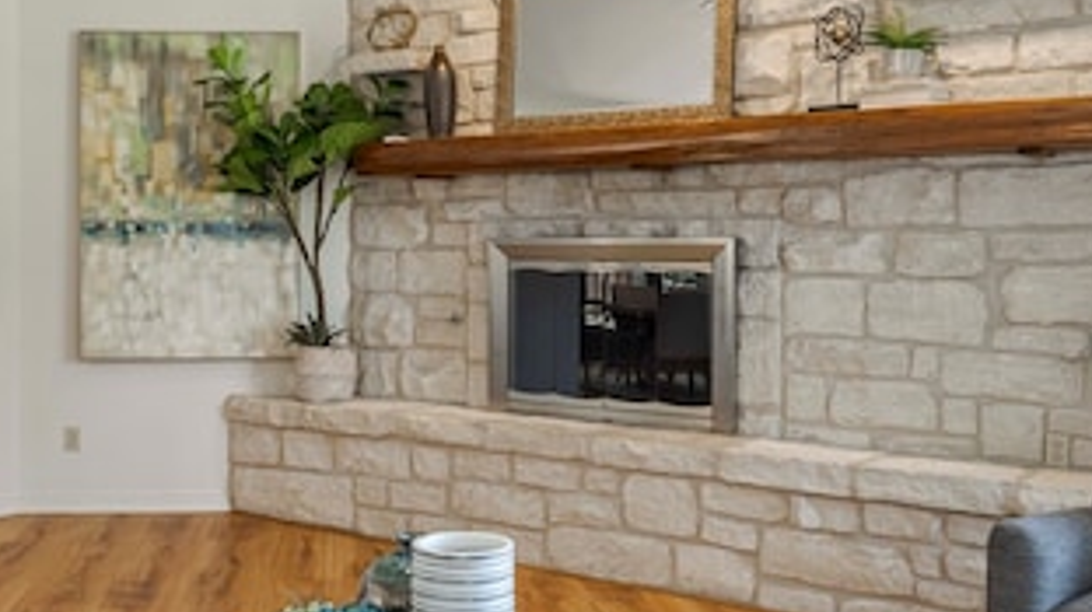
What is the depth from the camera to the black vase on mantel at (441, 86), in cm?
495.9
